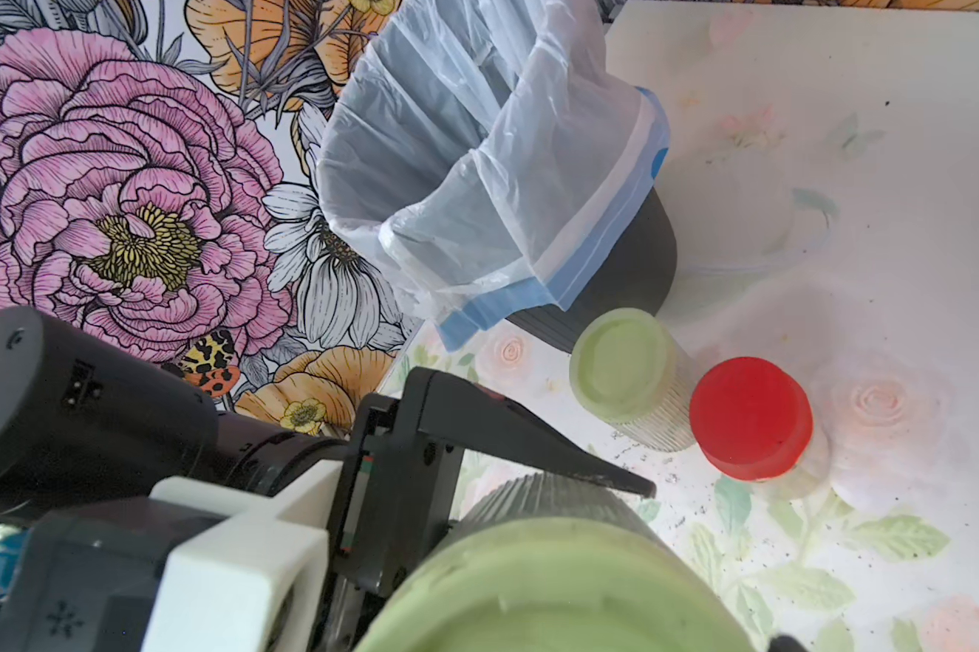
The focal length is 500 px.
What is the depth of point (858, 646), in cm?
34.2
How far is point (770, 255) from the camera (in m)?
0.461
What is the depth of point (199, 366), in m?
0.625
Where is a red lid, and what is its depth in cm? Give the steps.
Pixel: (754, 425)
Edge pixels: (716, 466), (784, 372)
Size in pixels = √((784 - 716)² + (466 - 372)²) = 116 px
True size ≈ 6.7 cm
Distance = focal length · true size / size in pixels = 500 · 6.7 / 116 = 28.9 cm
